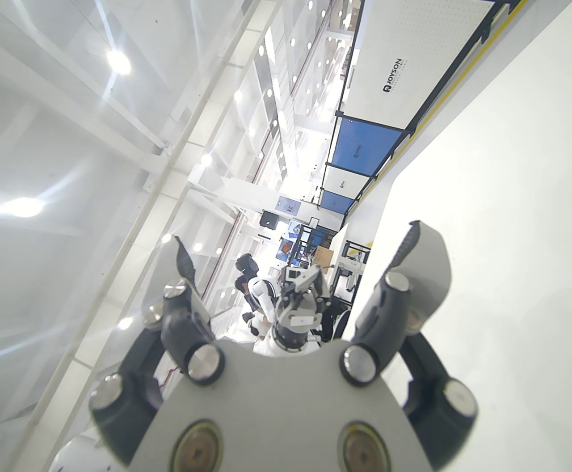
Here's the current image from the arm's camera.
[request] Along the viewing direction, how far away is pixel (498, 107)?
[reply] Pixel (498, 107) sits about 0.29 m away.
[request] If I'm looking through this camera, how far away is pixel (431, 116)?
[reply] Roughly 2.36 m.
[request] How far is pixel (498, 107) located from pixel (455, 16)?
[reply] It comes to 2.36 m.
[request] How far back from the lens is pixel (343, 31)?
[reply] The camera is 5.01 m from pixel (343, 31).
[request] Say the depth of pixel (332, 78).
[reply] 5.52 m from the camera.
